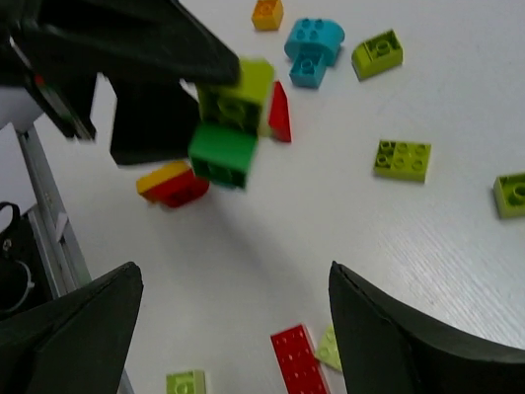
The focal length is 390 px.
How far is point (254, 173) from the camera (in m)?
0.44
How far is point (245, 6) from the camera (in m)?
0.54
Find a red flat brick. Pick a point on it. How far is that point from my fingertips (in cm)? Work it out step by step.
Where the fingertips would meet: pixel (234, 273), depth ≈ 14.9 cm
Red flat brick: pixel (299, 365), depth ≈ 33.4 cm
Ahead = object depth - fingertip depth = 33.4 - 14.9 = 18.5 cm
Right of the fingertips ≈ 4.8 cm
Down from the fingertips ≈ 10.1 cm
Distance = √(ahead² + right² + down²) = √(18.5² + 4.8² + 10.1²) = 21.6 cm
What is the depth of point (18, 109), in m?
0.64
